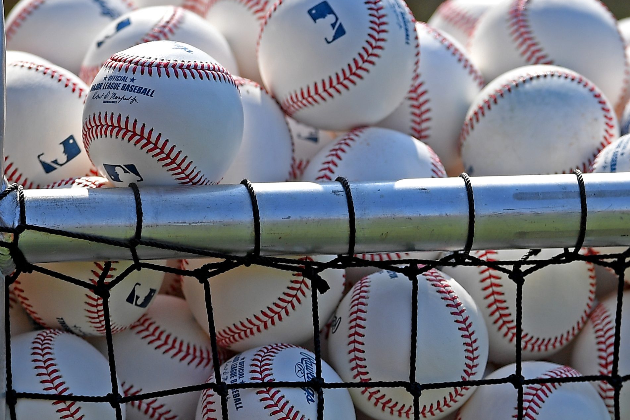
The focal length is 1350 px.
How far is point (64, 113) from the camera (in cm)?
63.0
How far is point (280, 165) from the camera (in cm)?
65.2
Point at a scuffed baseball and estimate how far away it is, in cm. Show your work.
Location: (390, 337)
Endpoints: (331, 334), (487, 356)
Span in the image = sqrt((487 - 331)**2 + (356 - 334)**2) = 158 px
True span ~ 7.1 cm
Distance = focal length * true span / span in the image = 1350 * 7.1 / 158 = 60.7 cm
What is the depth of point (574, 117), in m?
0.677
